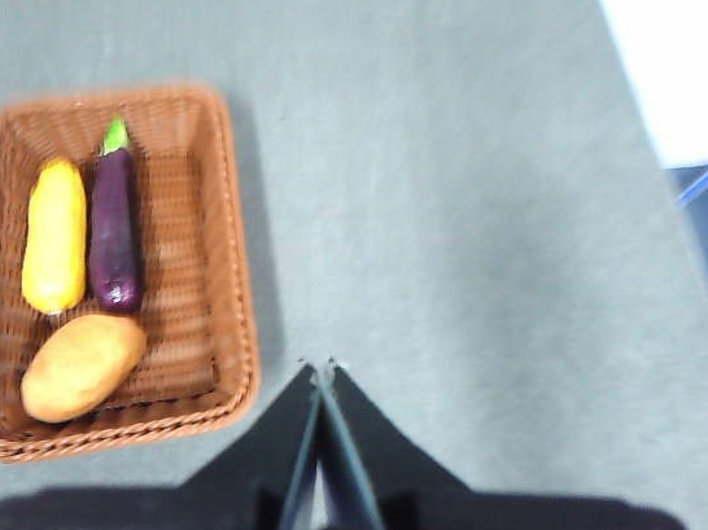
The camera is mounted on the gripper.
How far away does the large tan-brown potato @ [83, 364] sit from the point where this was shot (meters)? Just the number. 0.402
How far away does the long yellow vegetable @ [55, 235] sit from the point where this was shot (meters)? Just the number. 0.454
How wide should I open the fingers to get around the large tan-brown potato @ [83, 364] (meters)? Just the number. 0.057
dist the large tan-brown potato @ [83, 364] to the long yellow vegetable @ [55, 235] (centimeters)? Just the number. 11.4
